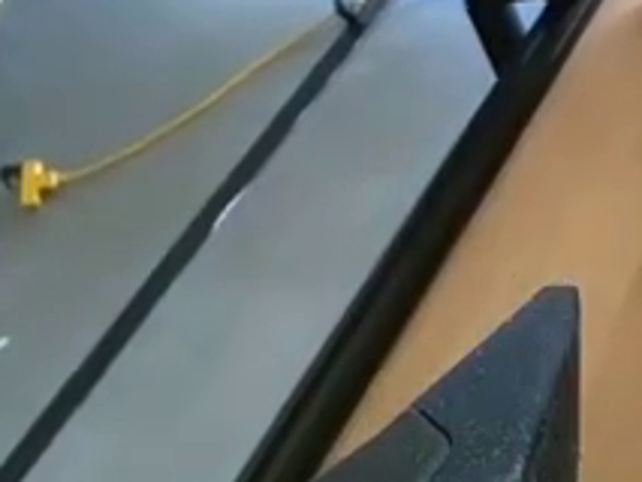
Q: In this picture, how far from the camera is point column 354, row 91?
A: 213.3 cm, roughly.
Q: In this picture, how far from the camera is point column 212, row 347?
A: 182.0 cm, roughly.
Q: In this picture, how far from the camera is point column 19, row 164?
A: 251.1 cm, roughly.
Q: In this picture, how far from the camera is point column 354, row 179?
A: 194.5 cm, roughly.
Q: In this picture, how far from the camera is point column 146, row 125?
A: 243.9 cm, roughly.
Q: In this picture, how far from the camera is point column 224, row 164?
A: 218.4 cm, roughly.
